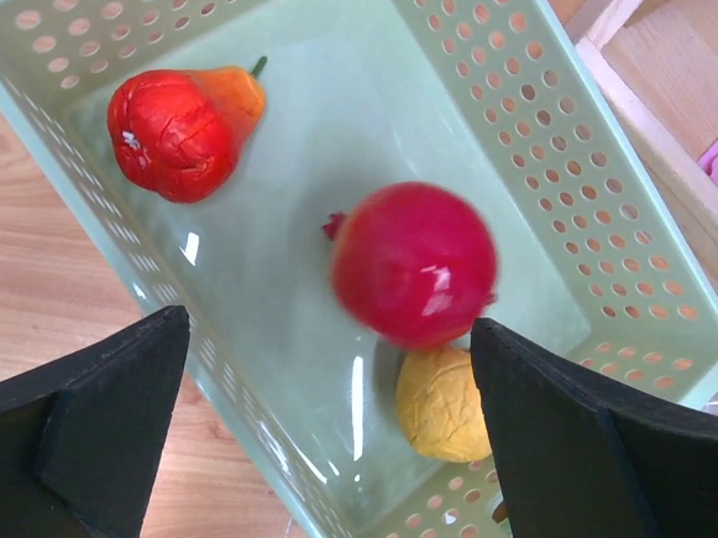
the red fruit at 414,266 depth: 19.2 centimetres
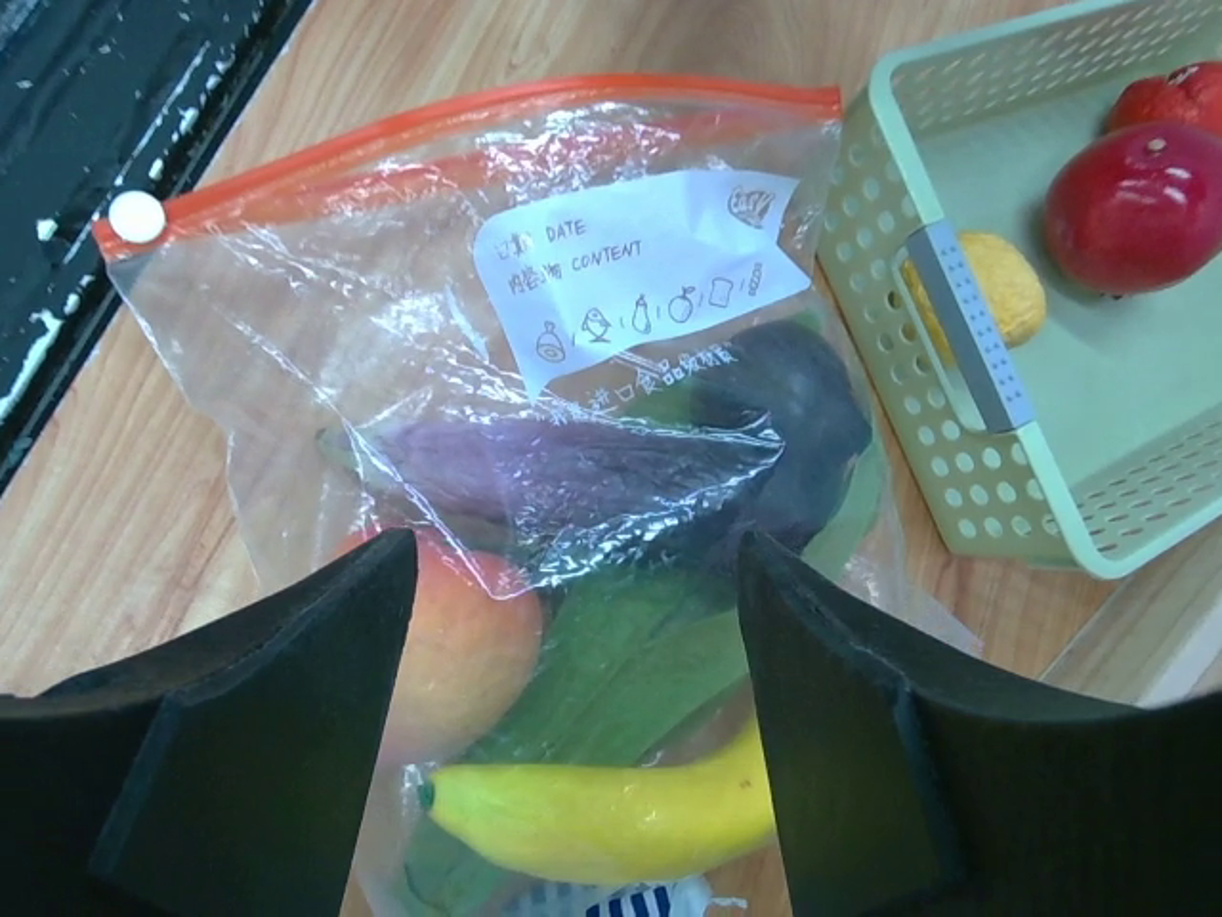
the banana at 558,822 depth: 20.6 centimetres
